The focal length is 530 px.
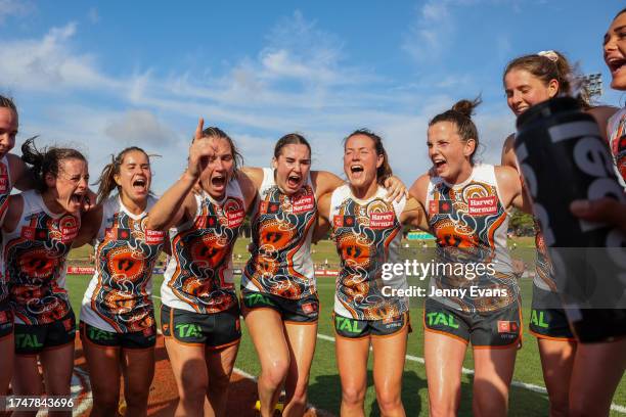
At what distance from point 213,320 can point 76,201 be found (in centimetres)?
163

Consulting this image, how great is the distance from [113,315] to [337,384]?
141 inches

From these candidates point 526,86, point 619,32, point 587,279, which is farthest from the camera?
point 526,86

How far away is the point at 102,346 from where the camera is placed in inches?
183

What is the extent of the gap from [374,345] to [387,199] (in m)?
1.32

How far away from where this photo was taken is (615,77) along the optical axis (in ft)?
9.91

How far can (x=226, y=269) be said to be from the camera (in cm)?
485

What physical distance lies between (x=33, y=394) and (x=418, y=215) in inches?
144

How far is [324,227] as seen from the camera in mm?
5316

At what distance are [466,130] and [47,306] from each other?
12.9 feet

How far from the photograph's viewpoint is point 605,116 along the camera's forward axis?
11.7 ft

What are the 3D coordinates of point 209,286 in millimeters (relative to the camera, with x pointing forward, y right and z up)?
(4711, -923, -696)

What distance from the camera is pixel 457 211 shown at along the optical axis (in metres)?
4.38

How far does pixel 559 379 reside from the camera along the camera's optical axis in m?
4.22

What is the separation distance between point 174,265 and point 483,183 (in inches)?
109

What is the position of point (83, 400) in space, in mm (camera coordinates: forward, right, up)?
(6266, -2716, -2268)

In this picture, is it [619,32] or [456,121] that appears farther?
[456,121]

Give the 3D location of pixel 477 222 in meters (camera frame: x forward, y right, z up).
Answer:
(4.30, 1.33, -0.11)

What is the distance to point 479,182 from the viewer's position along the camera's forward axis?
4398 millimetres

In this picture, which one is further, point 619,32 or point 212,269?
point 212,269

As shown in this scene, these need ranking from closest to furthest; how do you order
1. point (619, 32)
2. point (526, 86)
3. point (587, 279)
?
1. point (587, 279)
2. point (619, 32)
3. point (526, 86)

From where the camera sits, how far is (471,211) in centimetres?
434
